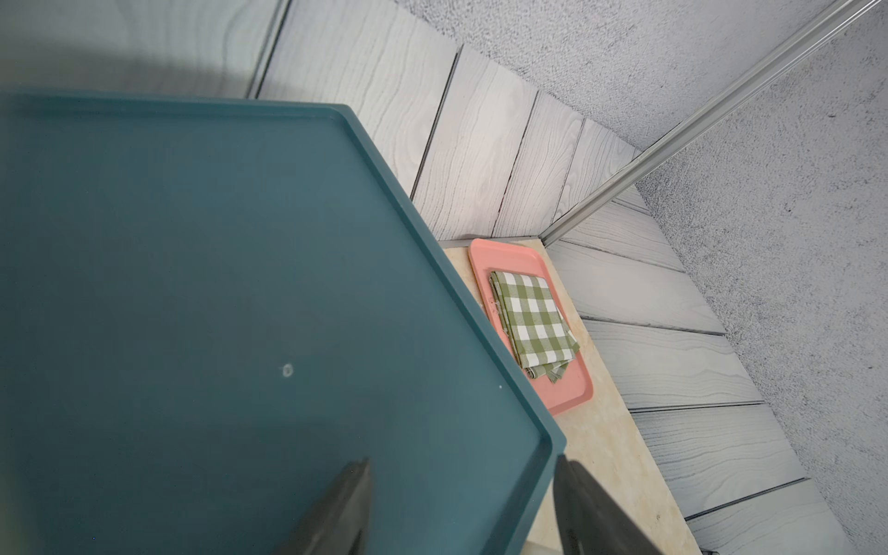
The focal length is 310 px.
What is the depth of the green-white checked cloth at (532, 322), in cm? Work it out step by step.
True size ~ 19.4 cm
Opposite edges: (507, 272), (560, 377)
Apparent size = sqrt((560 - 507)**2 + (377 - 272)**2) = 118 px
Distance from the camera = focal length * true size / apparent size = 310 * 19.4 / 118 = 51.0 cm
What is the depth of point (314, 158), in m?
0.158
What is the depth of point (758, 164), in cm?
53.2
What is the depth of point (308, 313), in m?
0.113
